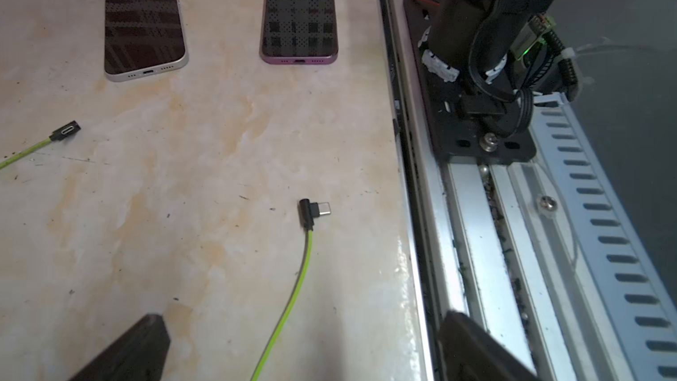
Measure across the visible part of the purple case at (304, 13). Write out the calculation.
Physical span ≈ 7.2 cm
Edges: (264, 13), (335, 13)
Apparent span = 335 - 264 = 71 px
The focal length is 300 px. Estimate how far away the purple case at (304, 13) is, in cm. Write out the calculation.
Distance = focal length * physical span / apparent span = 300 * 7.2 / 71 = 30.4 cm
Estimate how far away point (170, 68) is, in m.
0.266
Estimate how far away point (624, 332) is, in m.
0.163
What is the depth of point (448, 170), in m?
0.215
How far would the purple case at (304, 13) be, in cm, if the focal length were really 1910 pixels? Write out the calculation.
Distance = focal length * physical span / apparent span = 1910 * 7.2 / 71 = 193.7 cm
